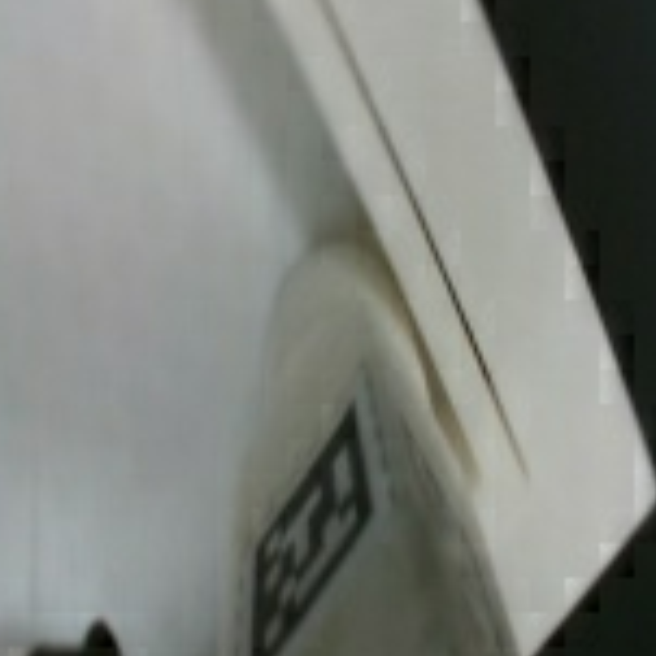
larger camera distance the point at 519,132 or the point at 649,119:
point at 649,119
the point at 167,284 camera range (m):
0.15
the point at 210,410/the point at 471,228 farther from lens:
point at 210,410
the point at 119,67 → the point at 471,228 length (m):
0.07
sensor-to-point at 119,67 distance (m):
0.14
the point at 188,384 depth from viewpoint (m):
0.16
